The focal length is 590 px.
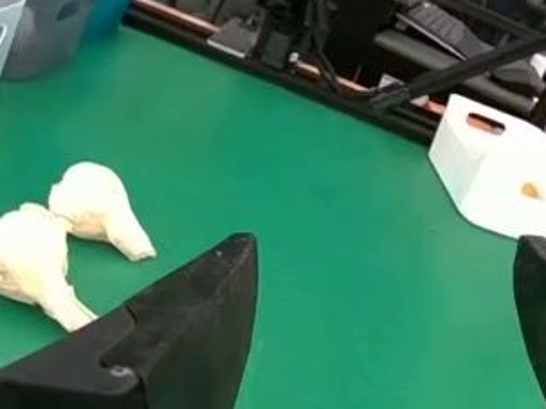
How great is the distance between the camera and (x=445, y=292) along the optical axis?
46.6 cm

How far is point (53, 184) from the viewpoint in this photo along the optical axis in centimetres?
40.4

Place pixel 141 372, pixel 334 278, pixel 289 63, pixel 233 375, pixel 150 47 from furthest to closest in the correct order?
pixel 289 63
pixel 150 47
pixel 334 278
pixel 233 375
pixel 141 372

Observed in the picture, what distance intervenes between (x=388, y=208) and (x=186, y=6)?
53.2 cm

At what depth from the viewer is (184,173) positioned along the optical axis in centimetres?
47.9

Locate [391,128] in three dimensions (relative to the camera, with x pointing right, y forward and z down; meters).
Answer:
(0.161, 0.771, -0.102)

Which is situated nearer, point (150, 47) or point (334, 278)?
point (334, 278)

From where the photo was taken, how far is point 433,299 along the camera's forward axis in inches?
17.67

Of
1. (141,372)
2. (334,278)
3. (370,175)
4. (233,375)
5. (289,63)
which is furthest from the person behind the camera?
(289,63)

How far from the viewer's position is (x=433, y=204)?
24.02 inches

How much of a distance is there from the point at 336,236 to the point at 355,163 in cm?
16.8

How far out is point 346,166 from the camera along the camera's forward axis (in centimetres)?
61.4

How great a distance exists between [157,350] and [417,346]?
0.35 m

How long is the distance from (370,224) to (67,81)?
0.30 meters

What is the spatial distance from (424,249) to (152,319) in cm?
46.6

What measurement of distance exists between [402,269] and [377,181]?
0.513 ft

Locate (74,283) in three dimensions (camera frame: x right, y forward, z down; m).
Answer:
(-0.107, 0.335, 0.043)

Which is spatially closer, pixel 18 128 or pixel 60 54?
pixel 18 128

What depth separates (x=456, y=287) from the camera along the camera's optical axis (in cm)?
47.8

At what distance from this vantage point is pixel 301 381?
0.33 meters

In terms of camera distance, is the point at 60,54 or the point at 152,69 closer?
the point at 60,54

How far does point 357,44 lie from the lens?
1.07m

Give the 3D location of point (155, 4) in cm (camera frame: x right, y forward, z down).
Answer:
(-16.4, 82.5, -28.3)
